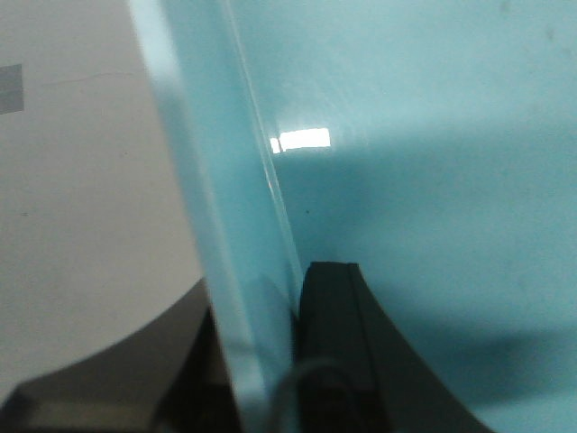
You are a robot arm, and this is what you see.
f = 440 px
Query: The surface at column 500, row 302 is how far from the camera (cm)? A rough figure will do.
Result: 14
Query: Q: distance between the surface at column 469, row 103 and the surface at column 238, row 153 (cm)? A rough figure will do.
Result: 8
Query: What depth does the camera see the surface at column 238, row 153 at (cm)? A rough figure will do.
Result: 10
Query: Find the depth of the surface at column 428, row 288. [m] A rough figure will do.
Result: 0.15
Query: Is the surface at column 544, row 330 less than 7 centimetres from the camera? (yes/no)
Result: No.
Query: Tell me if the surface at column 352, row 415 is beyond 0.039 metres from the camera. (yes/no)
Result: Yes.
